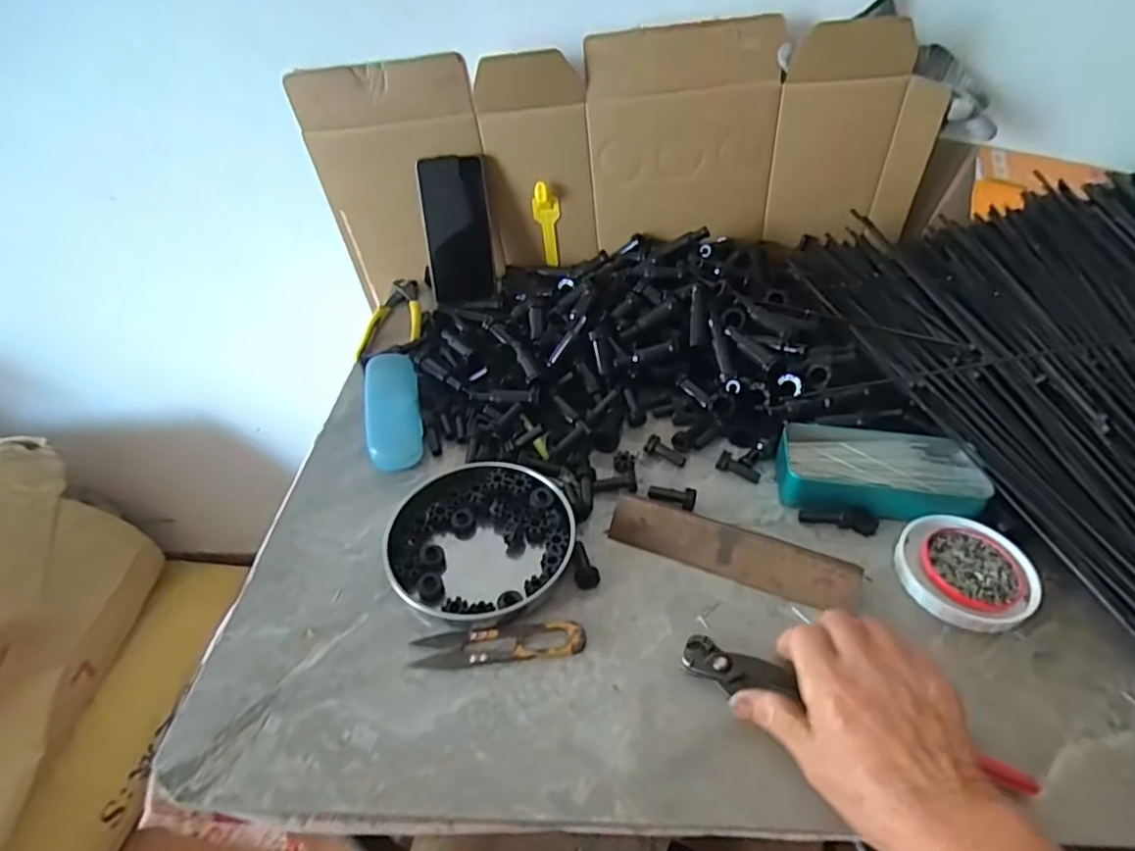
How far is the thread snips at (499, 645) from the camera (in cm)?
40.2
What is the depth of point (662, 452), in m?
0.523
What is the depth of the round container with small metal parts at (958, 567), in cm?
43.8
